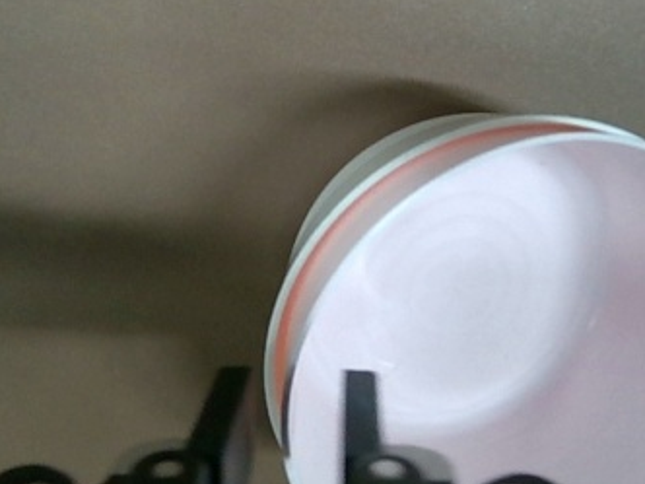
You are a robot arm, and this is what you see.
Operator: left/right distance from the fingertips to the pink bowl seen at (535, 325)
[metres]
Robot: Relative to the jaws, the side-to-side position of the pink bowl seen at (535, 325) is 0.065 m right.
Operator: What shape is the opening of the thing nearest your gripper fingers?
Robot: Round
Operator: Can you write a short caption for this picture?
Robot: A robot gripper reaches toward the edge of a stack of pale bowls on a brown surface.
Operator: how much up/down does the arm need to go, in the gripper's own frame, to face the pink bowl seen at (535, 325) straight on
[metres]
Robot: The TCP, moving up or down in the tool frame to center on the pink bowl seen at (535, 325), needs to go 0.010 m up.
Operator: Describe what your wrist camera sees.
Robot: A stack of nested bowls sits on a plain brownish surface, running off the right side of the view. The top one is a pale pinkish white, and an orange-pink band shows between the rims. Dark gripper fingers reach in from the bottom edge, and shadows fall across the surface.
